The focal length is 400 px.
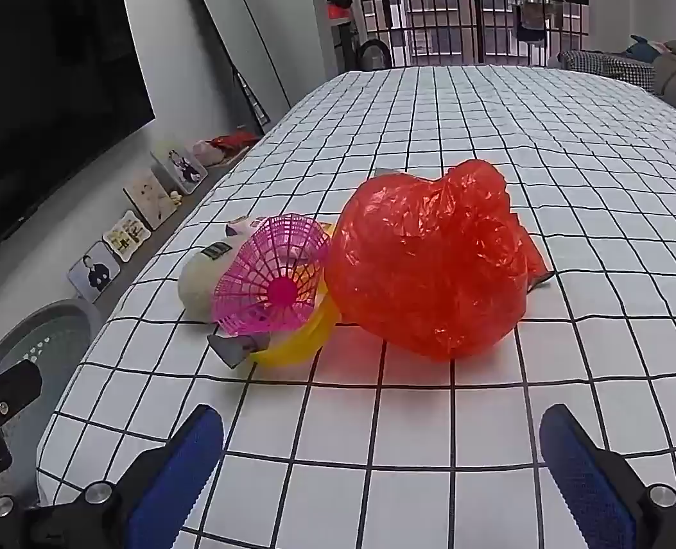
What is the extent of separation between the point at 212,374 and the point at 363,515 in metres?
0.125

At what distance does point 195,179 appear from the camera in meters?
1.509

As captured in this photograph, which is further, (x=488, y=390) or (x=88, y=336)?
(x=88, y=336)

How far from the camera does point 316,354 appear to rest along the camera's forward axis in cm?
22.2

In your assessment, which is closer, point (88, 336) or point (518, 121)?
point (88, 336)

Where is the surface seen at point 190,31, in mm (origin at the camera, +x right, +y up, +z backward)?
(-760, 1220, -1597)

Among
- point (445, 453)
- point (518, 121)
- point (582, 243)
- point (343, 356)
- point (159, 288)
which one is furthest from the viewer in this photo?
point (518, 121)

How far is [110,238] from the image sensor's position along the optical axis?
110.7 cm

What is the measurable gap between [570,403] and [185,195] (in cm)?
152.0

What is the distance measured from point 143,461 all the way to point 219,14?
6.979ft

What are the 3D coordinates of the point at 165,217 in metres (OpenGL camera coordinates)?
(-0.626, 0.213, -1.321)

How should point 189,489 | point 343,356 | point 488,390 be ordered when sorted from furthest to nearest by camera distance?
1. point 343,356
2. point 488,390
3. point 189,489

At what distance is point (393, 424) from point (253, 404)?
0.077m

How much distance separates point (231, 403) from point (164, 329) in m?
0.097

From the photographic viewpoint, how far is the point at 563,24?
9.194ft

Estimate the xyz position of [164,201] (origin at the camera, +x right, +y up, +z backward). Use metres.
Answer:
(-0.641, 0.274, -1.334)

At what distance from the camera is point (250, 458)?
0.175m

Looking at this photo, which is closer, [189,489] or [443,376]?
[189,489]

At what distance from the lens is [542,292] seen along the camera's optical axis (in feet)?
0.735

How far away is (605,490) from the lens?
0.193 ft

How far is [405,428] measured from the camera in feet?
0.568

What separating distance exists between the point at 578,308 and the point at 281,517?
203mm

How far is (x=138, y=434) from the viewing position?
0.198 metres
